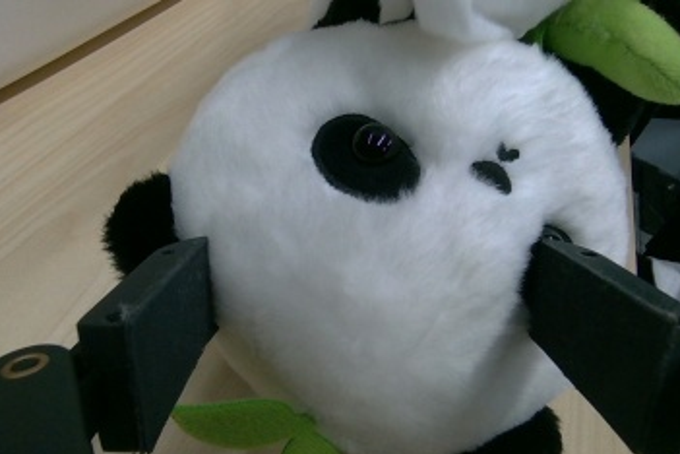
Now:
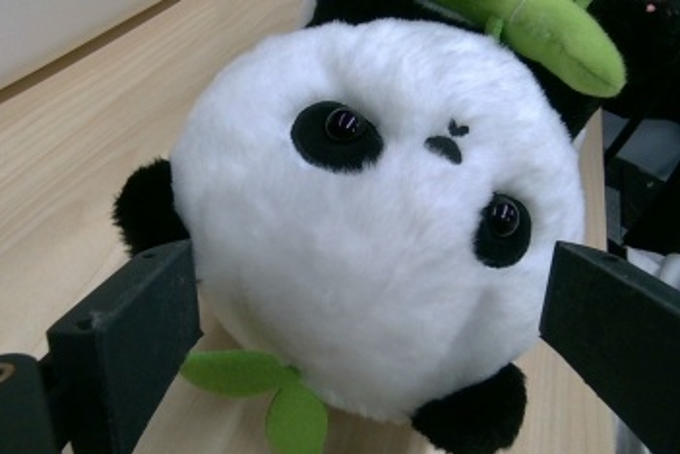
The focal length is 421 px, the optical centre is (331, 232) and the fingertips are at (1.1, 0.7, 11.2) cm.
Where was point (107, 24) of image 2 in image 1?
[106, 24]
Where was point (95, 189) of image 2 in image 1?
[88, 200]
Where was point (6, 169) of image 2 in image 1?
out of view
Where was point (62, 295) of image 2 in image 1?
[48, 317]
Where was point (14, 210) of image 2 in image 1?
[1, 223]
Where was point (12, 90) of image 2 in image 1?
[4, 94]
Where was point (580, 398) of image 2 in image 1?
[608, 437]
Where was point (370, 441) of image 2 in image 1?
out of view
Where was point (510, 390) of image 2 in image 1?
[546, 438]
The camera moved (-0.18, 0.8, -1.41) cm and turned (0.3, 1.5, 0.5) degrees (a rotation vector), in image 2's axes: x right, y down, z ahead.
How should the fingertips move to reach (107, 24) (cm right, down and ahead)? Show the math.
In image 1: (106, 24)
Lens distortion: small
Without the rotation = (106, 24) rotated by (-0.3, -1.5, -0.5) degrees = (90, 26)
Parallax in x = 90 − 107 = -17 px
Pixels from centre = 90 − 331 = -241 px
Depth = (focal length × move right − pixels from centre × move ahead) ÷ parallax = (421 × (-0.18) − (-241) × (-1.41)) ÷ (-17) = (-75.78 − 339.81) ÷ (-17) = -415.59 ÷ (-17) = 24.4 cm
Right of the camera ≈ -13.1 cm
Down from the camera ≈ -12.2 cm
From the fingertips = (right, down, depth) − fingertips = (-13.1, -12.2, 24.4) − (1.1, 0.7, 11.2) = (-14.2, -12.9, 13.2) cm
Between the fingers? no
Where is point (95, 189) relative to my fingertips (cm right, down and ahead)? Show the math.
In image 1: (88, 200)
Lens distortion: small
Without the rotation = (88, 200) rotated by (-0.3, -1.5, -0.5) degrees = (73, 204)
Parallax in x = 73 − 95 = -22 px
Pixels from centre = 73 − 331 = -258 px
Depth = (focal length × move right − pixels from centre × move ahead) ÷ parallax = (421 × (-0.18) − (-258) × (-1.41)) ÷ (-22) = (-75.78 − 363.78) ÷ (-22) = -439.56 ÷ (-22) = 20.0 cm
Right of the camera = (x − centre x) × depth ÷ focal length = (95 − 331) × 20.0 ÷ 421 = -11.2 cm
Down from the camera = (y − centre y) × depth ÷ focal length = (189 − 232) × 20.0 ÷ 421 = -2.0 cm
From the fingertips = (right, down, depth) − fingertips = (-11.2, -2.0, 20.0) − (1.1, 0.7, 11.2) = (-12.3, -2.7, 8.8) cm
Between the fingers? no
